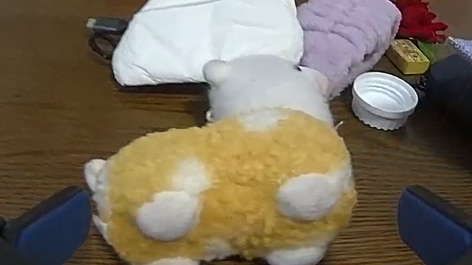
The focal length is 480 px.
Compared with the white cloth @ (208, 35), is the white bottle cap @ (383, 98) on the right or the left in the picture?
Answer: right
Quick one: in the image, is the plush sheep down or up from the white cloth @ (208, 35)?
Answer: down
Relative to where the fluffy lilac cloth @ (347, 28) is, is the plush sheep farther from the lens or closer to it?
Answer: closer
